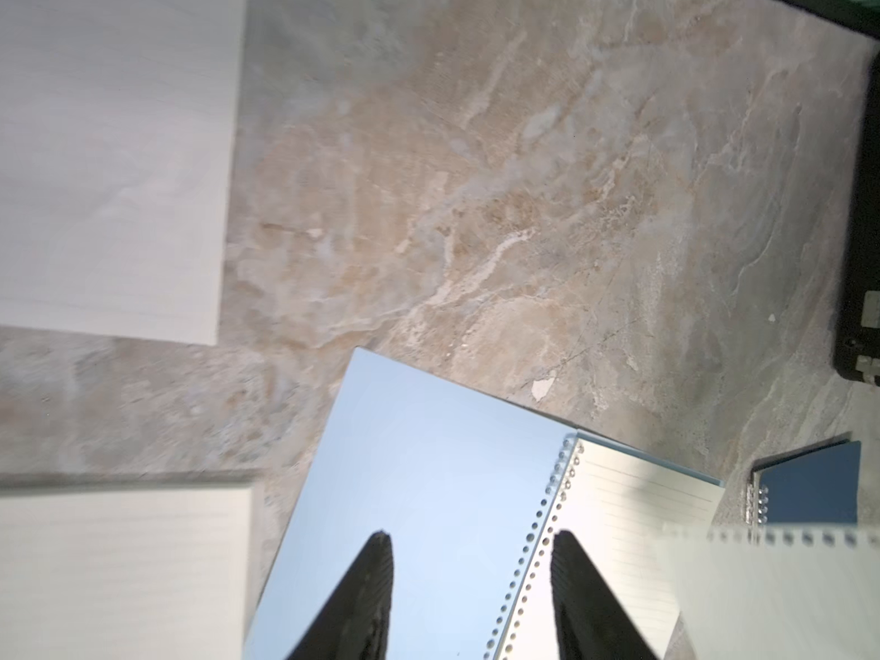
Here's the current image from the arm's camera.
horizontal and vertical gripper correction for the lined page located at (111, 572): 21.2 centimetres left, 13.0 centimetres down
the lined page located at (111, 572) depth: 22.0 centimetres
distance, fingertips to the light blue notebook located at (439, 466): 18.2 centimetres
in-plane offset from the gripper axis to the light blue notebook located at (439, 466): 2.4 centimetres left, 11.6 centimetres down
